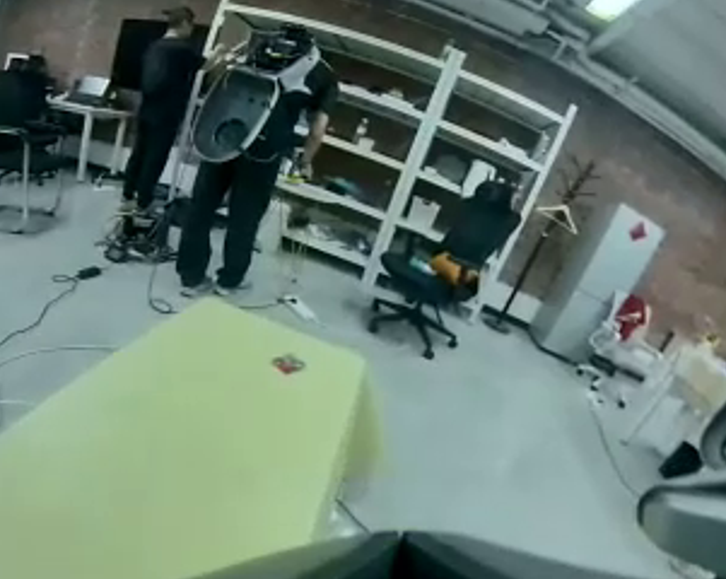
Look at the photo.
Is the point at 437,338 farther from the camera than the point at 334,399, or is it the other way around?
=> point at 437,338
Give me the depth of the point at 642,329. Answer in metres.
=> 2.70
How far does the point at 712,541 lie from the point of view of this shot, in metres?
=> 0.08
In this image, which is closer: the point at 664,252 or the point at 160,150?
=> point at 160,150
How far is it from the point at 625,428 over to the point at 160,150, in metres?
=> 4.02
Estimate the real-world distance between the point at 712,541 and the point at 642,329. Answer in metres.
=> 3.52
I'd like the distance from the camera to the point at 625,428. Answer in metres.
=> 2.15
